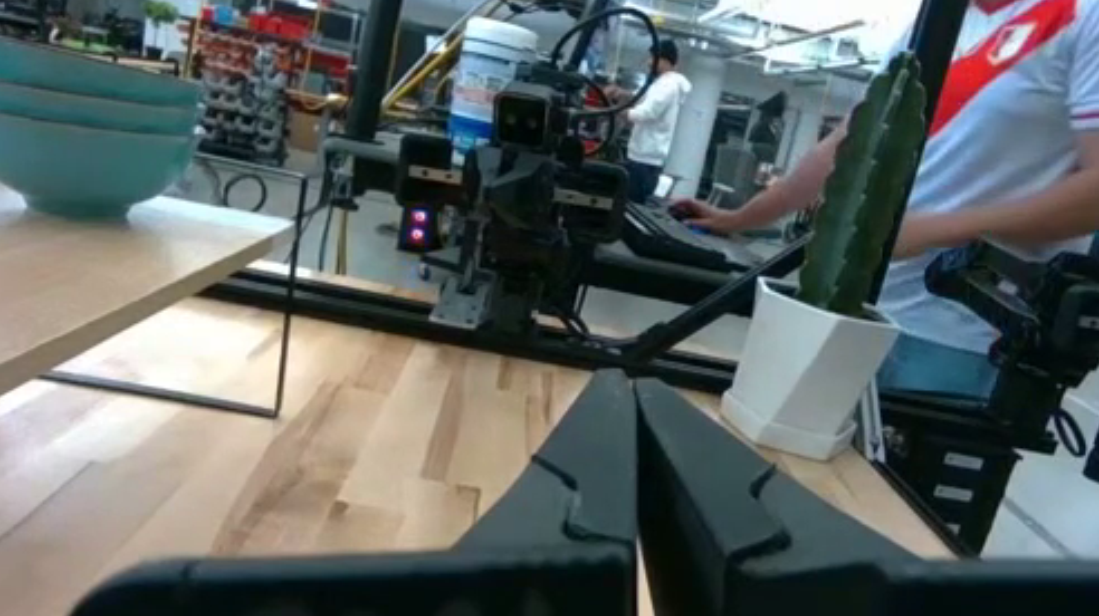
**What are the camera-frame x, y, z coordinates of the cactus, in inches? The axes are x forward, y right, z up.**
26.4, 11.1, 4.6

